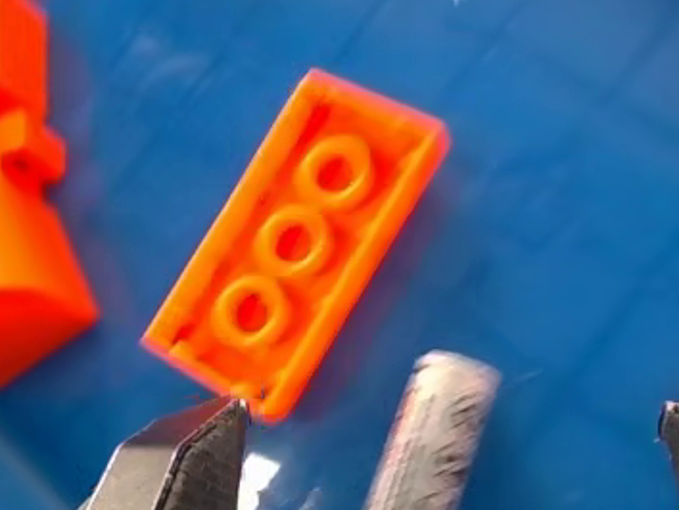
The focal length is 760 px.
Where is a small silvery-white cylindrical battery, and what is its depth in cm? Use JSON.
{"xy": [449, 395], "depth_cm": 13.5}
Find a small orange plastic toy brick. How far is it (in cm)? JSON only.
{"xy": [252, 315], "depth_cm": 14.9}
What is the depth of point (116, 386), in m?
0.164
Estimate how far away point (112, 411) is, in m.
0.163
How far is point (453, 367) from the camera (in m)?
0.136
